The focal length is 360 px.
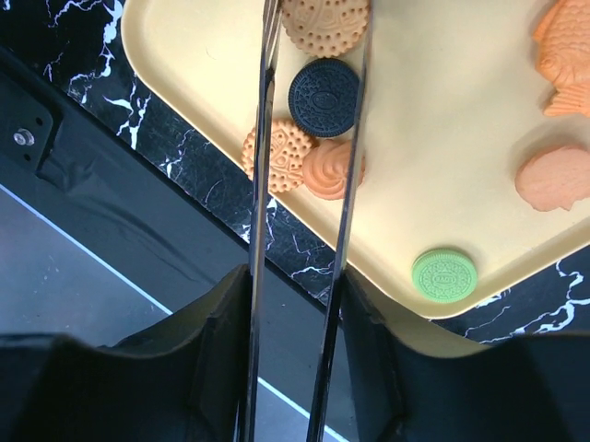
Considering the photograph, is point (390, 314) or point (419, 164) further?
point (419, 164)

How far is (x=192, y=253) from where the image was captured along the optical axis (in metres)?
0.32

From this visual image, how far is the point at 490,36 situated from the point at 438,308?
18.7 cm

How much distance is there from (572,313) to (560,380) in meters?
0.30

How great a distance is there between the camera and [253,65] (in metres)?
0.23

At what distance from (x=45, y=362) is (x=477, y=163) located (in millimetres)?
240

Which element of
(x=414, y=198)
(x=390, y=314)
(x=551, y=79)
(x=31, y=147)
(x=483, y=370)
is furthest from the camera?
(x=31, y=147)

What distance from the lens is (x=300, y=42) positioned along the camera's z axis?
0.20 metres

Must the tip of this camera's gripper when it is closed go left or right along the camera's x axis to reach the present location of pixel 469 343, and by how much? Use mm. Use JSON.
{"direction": "right", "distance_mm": 35}

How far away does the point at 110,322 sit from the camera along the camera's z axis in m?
0.39

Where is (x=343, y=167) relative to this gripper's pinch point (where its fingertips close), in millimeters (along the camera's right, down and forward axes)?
(30, -56, 79)

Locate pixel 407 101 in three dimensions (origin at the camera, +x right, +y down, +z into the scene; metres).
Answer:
(0.065, -0.074, 0.216)

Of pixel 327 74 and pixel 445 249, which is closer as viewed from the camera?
pixel 327 74

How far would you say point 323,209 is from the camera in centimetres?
26.6

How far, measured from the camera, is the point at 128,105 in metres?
0.26

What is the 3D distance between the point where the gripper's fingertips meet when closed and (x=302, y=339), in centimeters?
20.9

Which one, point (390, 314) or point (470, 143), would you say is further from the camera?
point (470, 143)

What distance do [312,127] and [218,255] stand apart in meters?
0.15

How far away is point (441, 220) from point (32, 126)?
318 mm

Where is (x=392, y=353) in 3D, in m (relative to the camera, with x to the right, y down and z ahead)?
(0.017, 0.023, 0.064)

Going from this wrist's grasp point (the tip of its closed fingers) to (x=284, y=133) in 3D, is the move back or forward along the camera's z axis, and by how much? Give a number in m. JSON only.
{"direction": "forward", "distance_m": 0.082}

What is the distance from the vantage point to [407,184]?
0.792 ft

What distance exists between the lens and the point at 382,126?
227 millimetres

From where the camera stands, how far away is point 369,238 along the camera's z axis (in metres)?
0.27

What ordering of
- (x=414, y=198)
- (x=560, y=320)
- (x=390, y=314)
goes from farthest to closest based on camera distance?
(x=560, y=320) → (x=414, y=198) → (x=390, y=314)

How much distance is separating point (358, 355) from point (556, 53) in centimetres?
17.9

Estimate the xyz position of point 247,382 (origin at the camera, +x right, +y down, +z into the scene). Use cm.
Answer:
(-1.7, 5.3, 12.1)
